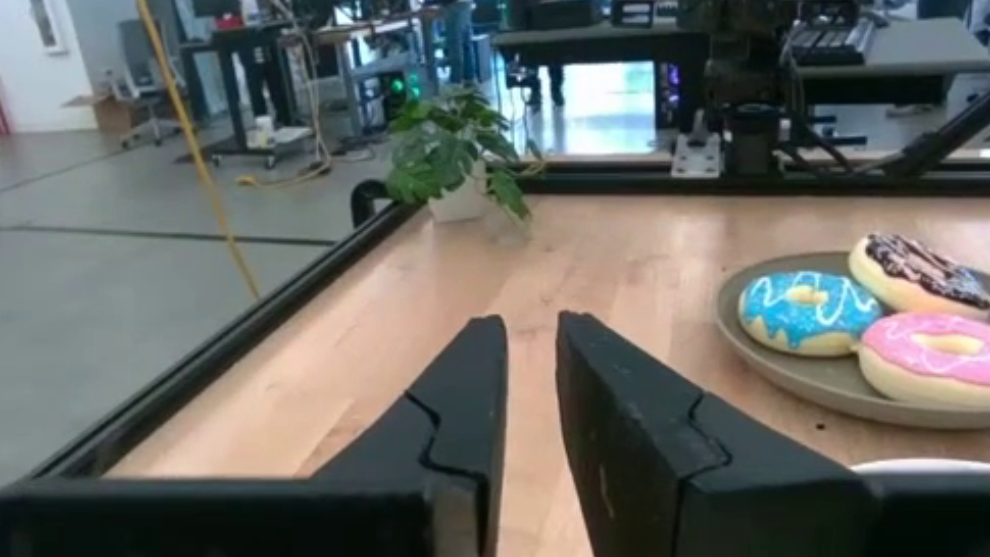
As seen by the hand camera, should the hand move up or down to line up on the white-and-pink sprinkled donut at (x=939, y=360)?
In my own camera frame, to point at the white-and-pink sprinkled donut at (x=939, y=360) I have to go down.
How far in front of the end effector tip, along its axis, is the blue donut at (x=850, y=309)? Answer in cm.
The remaining forward travel before the fingers are even with the blue donut at (x=850, y=309) is 26.2 cm.
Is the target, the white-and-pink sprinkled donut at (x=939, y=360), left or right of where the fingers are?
To center on the white-and-pink sprinkled donut at (x=939, y=360), the arm must translate right.
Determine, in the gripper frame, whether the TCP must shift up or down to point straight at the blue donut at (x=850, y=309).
In the gripper's frame, pointing straight at the blue donut at (x=850, y=309) requires the gripper to move down.
